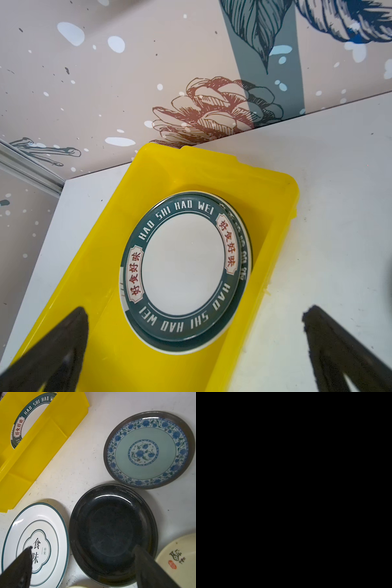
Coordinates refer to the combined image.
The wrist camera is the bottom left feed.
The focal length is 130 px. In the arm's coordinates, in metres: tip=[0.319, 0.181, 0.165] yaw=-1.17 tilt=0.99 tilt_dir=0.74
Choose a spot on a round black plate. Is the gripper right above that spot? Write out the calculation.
Round black plate: at (110, 525)
Where the gripper would land: (124, 550)
Gap right in the picture ≈ -0.021 m
Gap up in the picture ≈ 0.036 m
Picture right, in the arm's axes = (cos(yaw), sin(yaw)) = (cos(-1.17), sin(-1.17)) = (0.390, -0.921)
Picture up, in the arm's axes = (-sin(yaw), cos(yaw)) = (0.921, 0.390)
Move = gap right × picture right + gap up × picture up = -0.021 × (0.390, -0.921) + 0.036 × (0.921, 0.390) = (0.025, 0.033) m
Goal = tip + move = (0.319, 0.181) + (0.025, 0.033) = (0.344, 0.214) m
Length of the move = √(0.025² + 0.033²) = 0.041 m
Lined up (within 0.02 m)? 0.041 ≥ 0.02, so no
